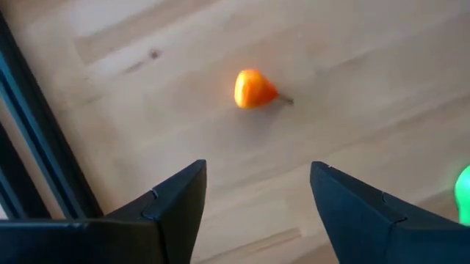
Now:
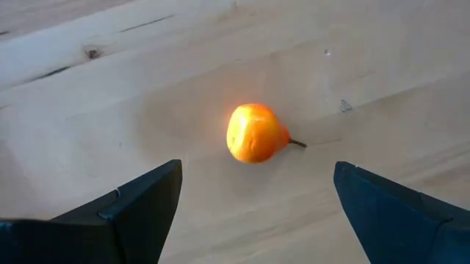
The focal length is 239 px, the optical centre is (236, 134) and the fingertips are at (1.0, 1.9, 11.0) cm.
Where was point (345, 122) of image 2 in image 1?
[319, 80]
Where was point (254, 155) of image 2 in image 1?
[249, 101]
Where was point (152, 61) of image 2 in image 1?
[187, 54]
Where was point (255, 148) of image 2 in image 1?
[249, 95]
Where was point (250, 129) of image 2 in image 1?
[245, 84]
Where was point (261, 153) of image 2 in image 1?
[254, 99]
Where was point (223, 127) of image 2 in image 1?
[232, 89]
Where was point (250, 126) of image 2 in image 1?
[245, 82]
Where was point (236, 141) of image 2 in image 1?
[238, 94]
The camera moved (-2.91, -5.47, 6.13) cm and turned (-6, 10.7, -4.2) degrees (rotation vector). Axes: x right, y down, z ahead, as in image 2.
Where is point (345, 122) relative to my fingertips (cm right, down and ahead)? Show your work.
In image 1: (319, 80)
Lens distortion: small
Without the rotation = (319, 80) rotated by (6, -10.7, 4.2) degrees = (278, 61)
Disparity in x = 278 - 345 = -67 px
Pixels from centre = 278 - 236 = 42 px
Depth = (focal length * move right - pixels from centre * move ahead) / disparity = (239 * (-2.91) - 42 * 6.13) / (-67) = (-695.49 - 257.46) / (-67) = -952.95 / (-67) = 14.2 cm
Right of the camera = (x - centre x) * depth / focal length = (345 - 236) * 14.2 / 239 = 6.5 cm
Down from the camera = (y - centre y) * depth / focal length = (122 - 134) * 14.2 / 239 = -0.7 cm
Offset = (right, down, depth) - fingertips = (6.5, -0.7, 14.2) - (1.0, 1.9, 11.0) = (5.5, -2.6, 3.2) cm
Between the fingers? no
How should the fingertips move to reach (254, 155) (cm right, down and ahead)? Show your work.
In image 1: (249, 101)
Lens distortion: small
Without the rotation = (249, 101) rotated by (6, -10.7, 4.2) degrees = (207, 74)
Disparity in y = 74 - 155 = -81 px
Pixels from centre = 74 - 134 = -60 px
Depth = (focal length * move down - pixels from centre * move ahead) / disparity = (239 * (-5.47) - (-60) * 6.13) / (-81) = (-1307.33 - (-367.8)) / (-81) = -939.53 / (-81) = 11.6 cm
Right of the camera = (x - centre x) * depth / focal length = (254 - 236) * 11.6 / 239 = 0.9 cm
Down from the camera = (y - centre y) * depth / focal length = (155 - 134) * 11.6 / 239 = 1.0 cm
Offset = (right, down, depth) - fingertips = (0.9, 1.0, 11.6) - (1.0, 1.9, 11.0) = (-0.1, -0.9, 0.6) cm
Between the fingers? maybe
